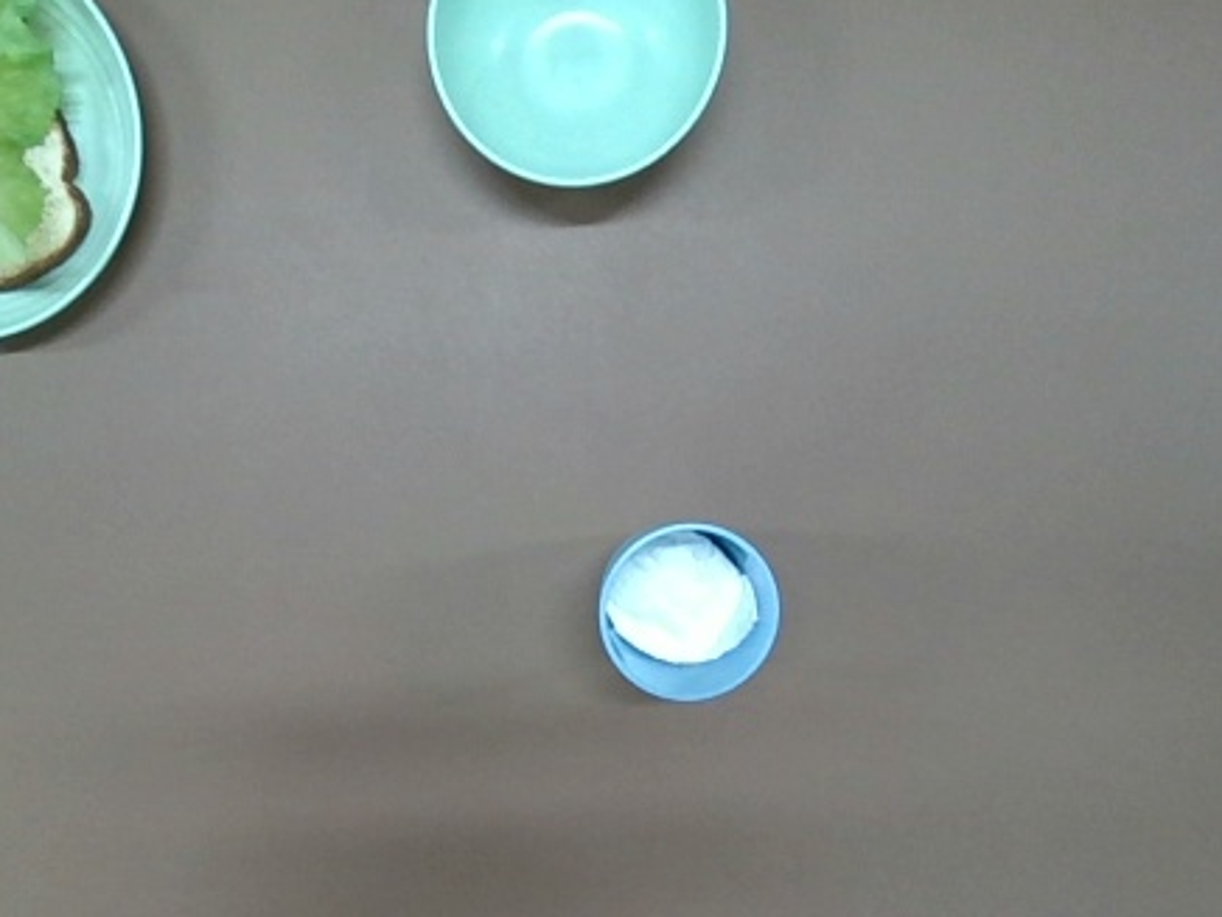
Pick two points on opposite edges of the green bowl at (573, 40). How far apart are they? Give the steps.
True size ≈ 13.6 cm
Edges: (430, 58), (721, 58)
Size in the image = 721 − 430 = 291 px
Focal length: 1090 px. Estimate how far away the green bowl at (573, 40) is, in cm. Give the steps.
Distance from the camera = focal length × true size / size in the image = 1090 × 13.6 / 291 = 50.9 cm
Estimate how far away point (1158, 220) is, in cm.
54.4
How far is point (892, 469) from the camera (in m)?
0.568
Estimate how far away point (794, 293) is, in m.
0.556
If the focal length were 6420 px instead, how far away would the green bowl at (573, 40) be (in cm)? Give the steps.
Distance from the camera = focal length × true size / size in the image = 6420 × 13.6 / 291 = 300.0 cm
